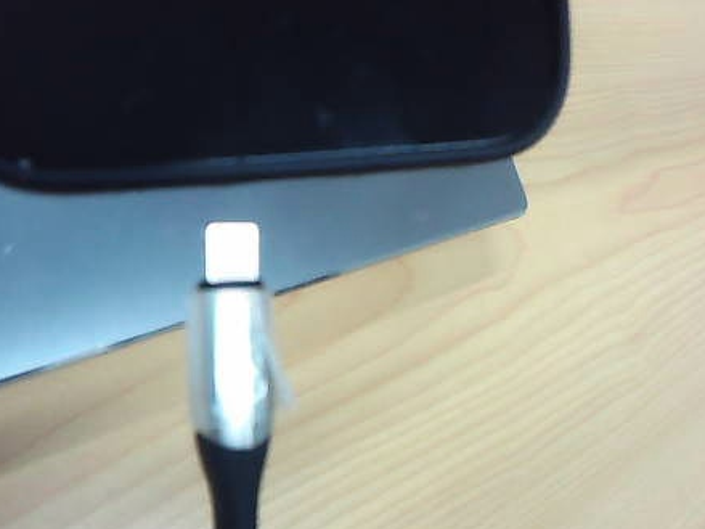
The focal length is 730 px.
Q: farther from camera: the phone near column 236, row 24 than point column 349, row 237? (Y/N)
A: N
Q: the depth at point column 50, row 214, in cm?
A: approximately 14.9 cm
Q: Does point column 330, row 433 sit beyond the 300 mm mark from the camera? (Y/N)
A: N
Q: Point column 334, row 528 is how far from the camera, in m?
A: approximately 0.197 m
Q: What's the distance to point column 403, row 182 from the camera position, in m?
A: approximately 0.224 m
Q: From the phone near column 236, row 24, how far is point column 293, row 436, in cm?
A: approximately 13.8 cm
